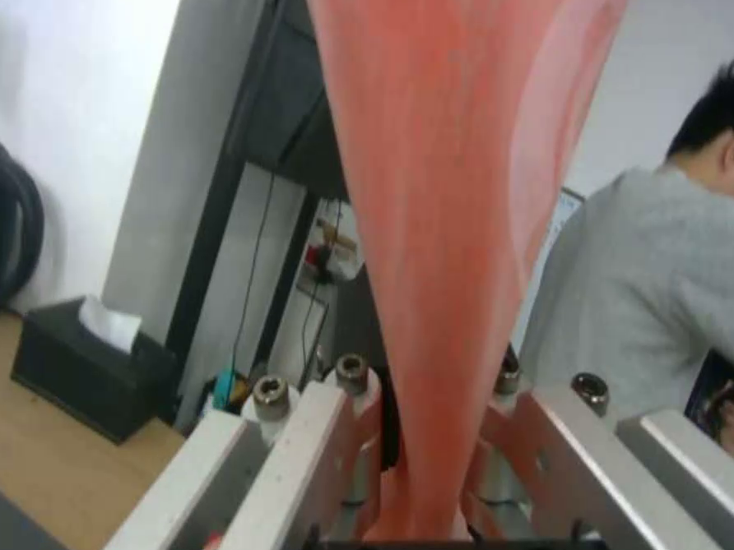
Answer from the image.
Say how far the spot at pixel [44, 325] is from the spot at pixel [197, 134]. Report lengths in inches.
Somewhere around 15.5 inches.

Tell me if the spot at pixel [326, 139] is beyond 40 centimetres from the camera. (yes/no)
Yes

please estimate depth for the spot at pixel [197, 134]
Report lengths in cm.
Roughly 85.1 centimetres from the viewpoint.

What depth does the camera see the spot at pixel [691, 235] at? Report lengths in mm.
Maybe 692 millimetres.

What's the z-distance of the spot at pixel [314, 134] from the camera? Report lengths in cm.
86.0 centimetres, roughly.

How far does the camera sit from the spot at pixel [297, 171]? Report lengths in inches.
Its depth is about 33.4 inches.

